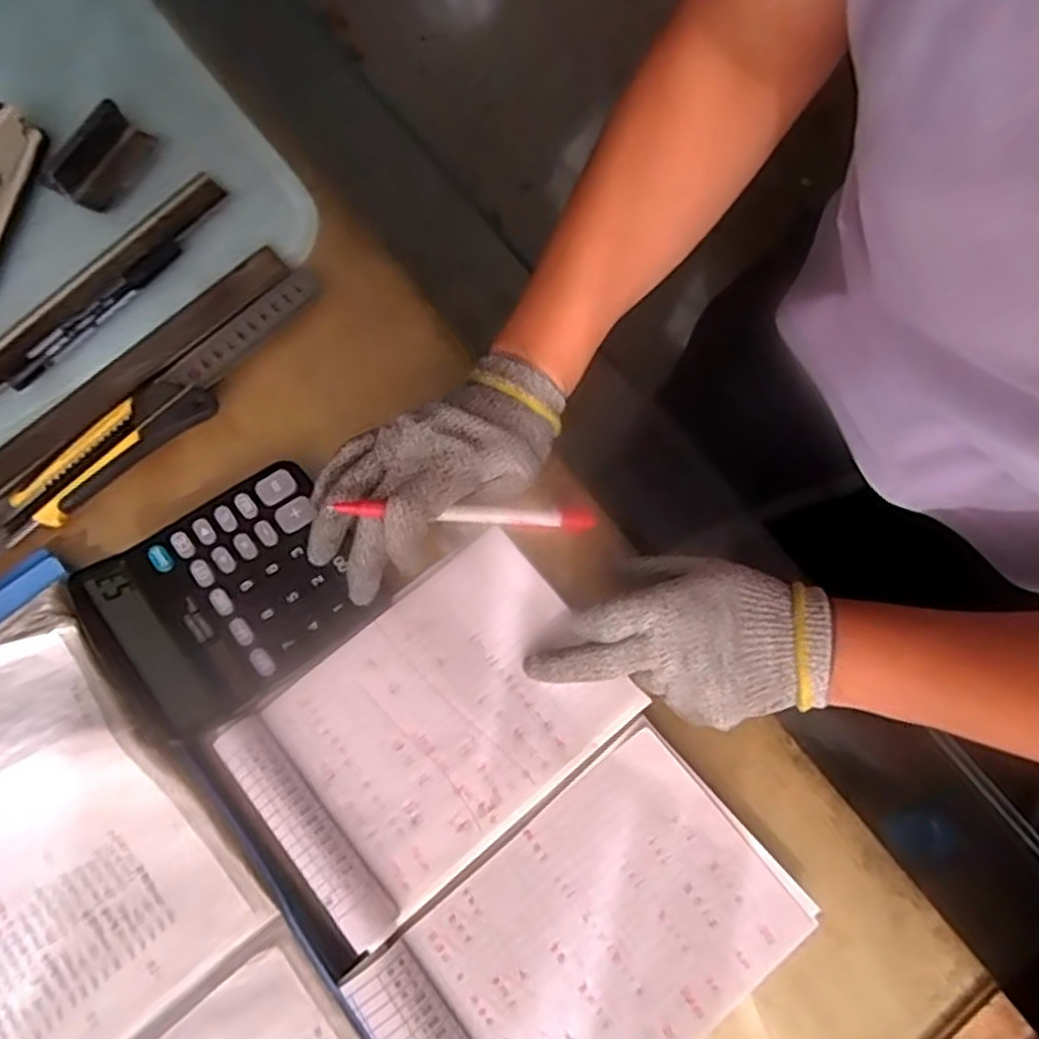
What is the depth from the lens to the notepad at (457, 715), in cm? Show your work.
Opposite edges: (283, 851), (565, 607)
True size parallel to the image plane: about 20.6 cm
Size in the image = sqrt((565 - 283)^2 + (851 - 607)^2) = 373 px
Focal length: about 750 px
Distance from the camera = focal length * true size / size in the image = 750 * 20.6 / 373 = 41.4 cm
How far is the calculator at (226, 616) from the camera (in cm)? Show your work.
Opposite edges: (79, 615), (313, 483)
True size parallel to the image plane: about 15.2 cm
Size in the image = sqrt((313 - 79)^2 + (615 - 483)^2) = 269 px
Distance from the camera = focal length * true size / size in the image = 750 * 15.2 / 269 = 42.4 cm
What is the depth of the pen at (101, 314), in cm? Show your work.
Opposite edges: (8, 385), (179, 242)
True size parallel to the image plane: about 14.8 cm
Size in the image = sqrt((179 - 8)^2 + (385 - 242)^2) = 223 px
Distance from the camera = focal length * true size / size in the image = 750 * 14.8 / 223 = 49.8 cm
